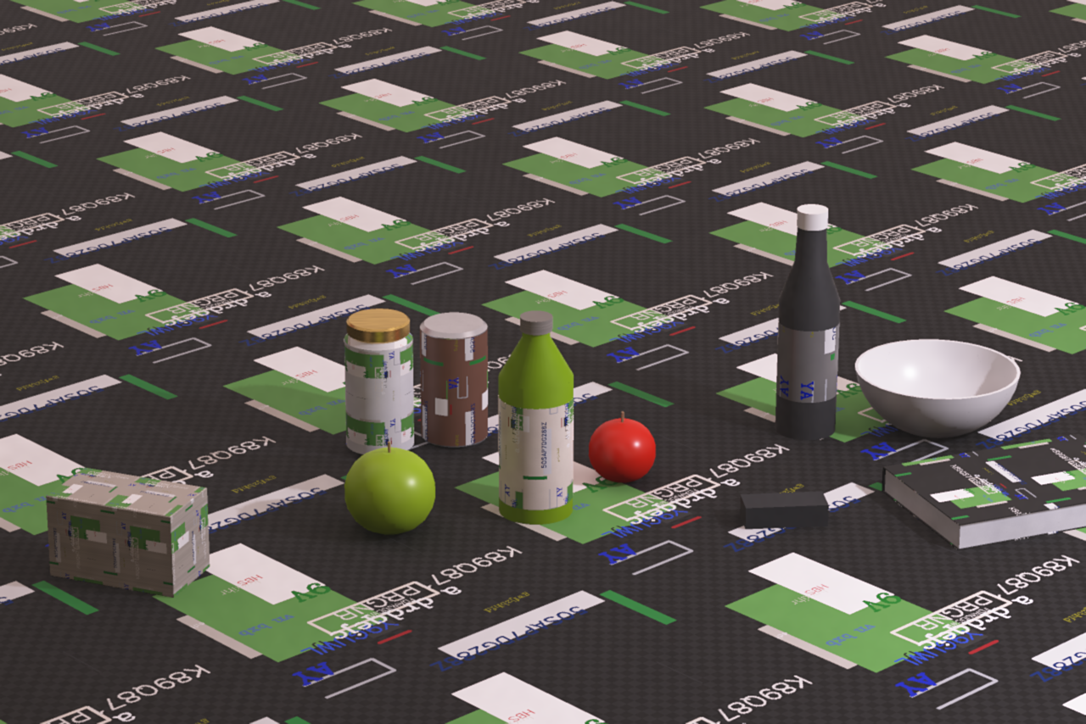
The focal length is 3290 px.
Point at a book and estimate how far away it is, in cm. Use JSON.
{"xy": [995, 492], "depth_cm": 306.7}
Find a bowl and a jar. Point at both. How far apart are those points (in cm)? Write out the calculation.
Bowl: at (937, 385), depth ≈ 333.8 cm
Jar: at (378, 381), depth ≈ 316.7 cm
Offset in the image plane ≈ 55.9 cm
Depth offset = 333.8 − 316.7 = 17.1 cm
Total distance = √(offset in the image plane² + depth offset²) = √(55.9² + 17.1²) = 58.5 cm
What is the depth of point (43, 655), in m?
2.80
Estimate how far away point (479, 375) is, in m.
3.21
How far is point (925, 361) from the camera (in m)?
3.34
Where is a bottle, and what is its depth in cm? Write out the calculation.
Position in the image: (808, 336)
Opposite edges: (804, 439), (812, 205)
Size in the image = √((812 − 804)² + (439 − 205)²) = 234 px
Physical size ≈ 23.7 cm
Distance from the camera = focal length × physical size ÷ size in the image = 3290 × 23.7 ÷ 234 = 333.2 cm
